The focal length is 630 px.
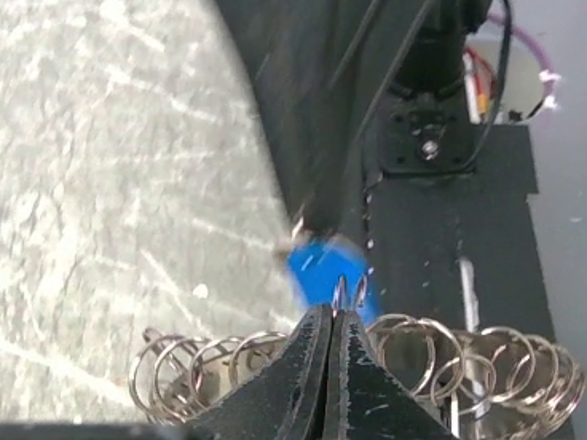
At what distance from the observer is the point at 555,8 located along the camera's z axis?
21.19 inches

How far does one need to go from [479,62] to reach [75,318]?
0.360 metres

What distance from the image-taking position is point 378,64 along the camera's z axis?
171mm

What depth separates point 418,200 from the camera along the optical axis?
17.11 inches

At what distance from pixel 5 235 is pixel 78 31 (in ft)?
0.701

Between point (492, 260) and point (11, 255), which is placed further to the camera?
point (11, 255)

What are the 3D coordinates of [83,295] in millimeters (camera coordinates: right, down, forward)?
(-136, 50, 422)

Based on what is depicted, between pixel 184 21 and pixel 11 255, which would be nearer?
pixel 11 255

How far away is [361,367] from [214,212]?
13.94 inches

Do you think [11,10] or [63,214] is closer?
[63,214]

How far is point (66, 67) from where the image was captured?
1.805 ft

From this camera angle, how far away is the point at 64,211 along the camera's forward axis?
0.464 meters

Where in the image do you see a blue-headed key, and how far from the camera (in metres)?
(326, 262), 0.164 metres

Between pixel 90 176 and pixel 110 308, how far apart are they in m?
0.115

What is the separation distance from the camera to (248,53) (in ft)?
0.472

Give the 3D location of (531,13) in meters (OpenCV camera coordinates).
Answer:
(0.210, -0.182, 0.538)

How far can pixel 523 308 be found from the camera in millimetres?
380

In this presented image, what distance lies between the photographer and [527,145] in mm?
454
